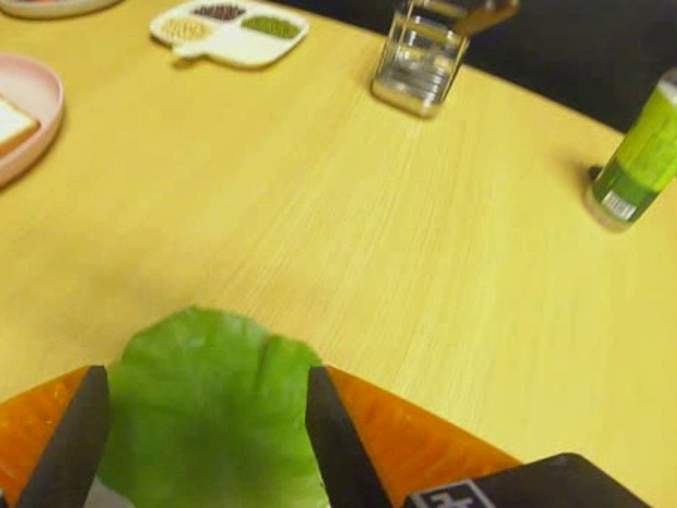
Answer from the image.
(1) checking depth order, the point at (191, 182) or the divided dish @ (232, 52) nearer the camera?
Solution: It looks like the point at (191, 182) is nearer.
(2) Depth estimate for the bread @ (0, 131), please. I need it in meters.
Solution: The bread @ (0, 131) sits about 0.287 m away.
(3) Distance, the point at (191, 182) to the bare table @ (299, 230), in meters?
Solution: Just about 0.091 m.
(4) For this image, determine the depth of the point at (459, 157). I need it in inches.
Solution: I'd estimate 16.7 in.
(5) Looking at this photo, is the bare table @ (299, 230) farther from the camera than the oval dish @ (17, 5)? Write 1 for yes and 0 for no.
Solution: 0
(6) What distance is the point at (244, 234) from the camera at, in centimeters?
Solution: Roughly 32.0 cm from the viewpoint.
